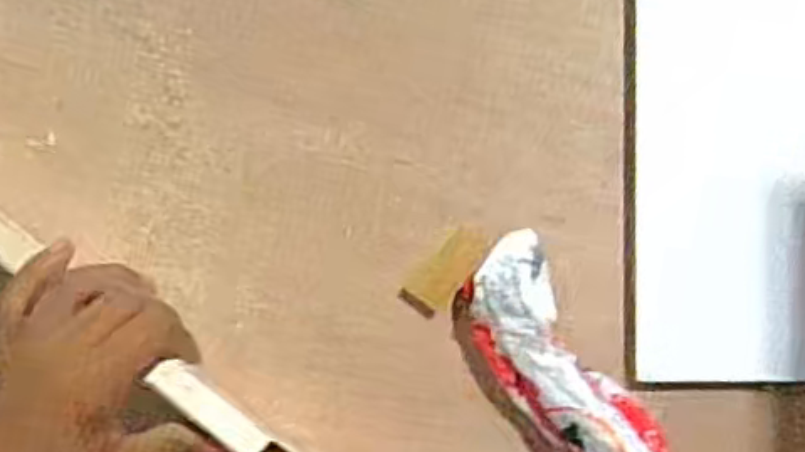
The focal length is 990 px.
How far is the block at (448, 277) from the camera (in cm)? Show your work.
Edges: (473, 228), (416, 311)
Physical span ≈ 6.6 cm
Span in the image = √((473 − 416)² + (311 − 228)²) = 101 px
Distance from the camera = focal length × physical span ÷ span in the image = 990 × 6.6 ÷ 101 = 64.7 cm
